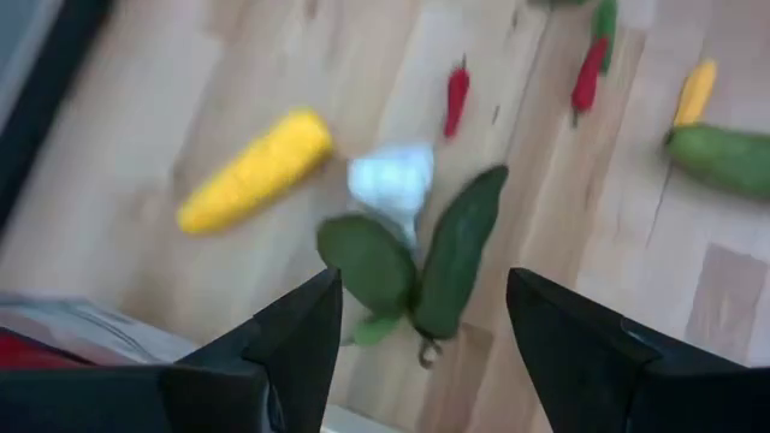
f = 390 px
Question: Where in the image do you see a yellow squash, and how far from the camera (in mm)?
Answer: column 255, row 172, 253mm

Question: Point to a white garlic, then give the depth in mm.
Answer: column 392, row 182, 237mm

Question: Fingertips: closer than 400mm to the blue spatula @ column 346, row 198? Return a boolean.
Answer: I don't see the blue spatula anywhere in the frame.

